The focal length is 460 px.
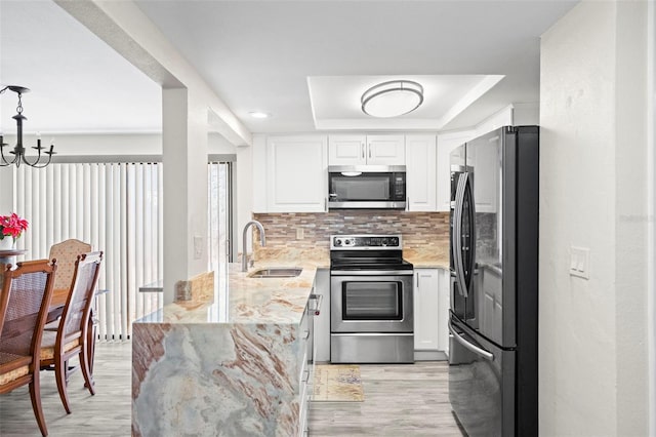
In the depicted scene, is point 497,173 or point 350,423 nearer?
point 497,173

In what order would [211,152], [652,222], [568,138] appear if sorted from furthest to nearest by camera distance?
[211,152] > [568,138] > [652,222]

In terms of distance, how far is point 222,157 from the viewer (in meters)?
4.92

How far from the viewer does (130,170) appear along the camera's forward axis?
5027mm

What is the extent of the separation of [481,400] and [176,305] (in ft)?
5.59

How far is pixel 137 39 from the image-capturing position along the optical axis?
1820 mm

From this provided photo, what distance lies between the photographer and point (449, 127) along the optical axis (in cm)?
429

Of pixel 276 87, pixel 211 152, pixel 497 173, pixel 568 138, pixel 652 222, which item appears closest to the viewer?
pixel 652 222

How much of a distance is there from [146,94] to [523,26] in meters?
2.74

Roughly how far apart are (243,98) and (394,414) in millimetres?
2414

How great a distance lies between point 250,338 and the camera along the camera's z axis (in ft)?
6.30

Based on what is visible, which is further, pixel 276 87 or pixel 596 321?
pixel 276 87

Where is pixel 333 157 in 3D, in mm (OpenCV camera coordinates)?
(56, -610, 4555)

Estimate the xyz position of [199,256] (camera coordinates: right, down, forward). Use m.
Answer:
(-0.73, 0.22, 2.60)

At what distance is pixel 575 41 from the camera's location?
1865 mm

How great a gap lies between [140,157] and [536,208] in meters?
4.16

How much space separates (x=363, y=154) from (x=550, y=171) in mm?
2612

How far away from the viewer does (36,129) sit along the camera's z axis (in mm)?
4809

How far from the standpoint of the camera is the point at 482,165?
2480 mm

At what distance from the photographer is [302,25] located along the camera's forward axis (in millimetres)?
1991

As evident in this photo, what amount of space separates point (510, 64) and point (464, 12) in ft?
2.53

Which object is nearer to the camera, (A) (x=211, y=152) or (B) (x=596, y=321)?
(B) (x=596, y=321)

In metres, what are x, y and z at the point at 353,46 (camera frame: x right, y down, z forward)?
(0.12, -0.85, 2.25)
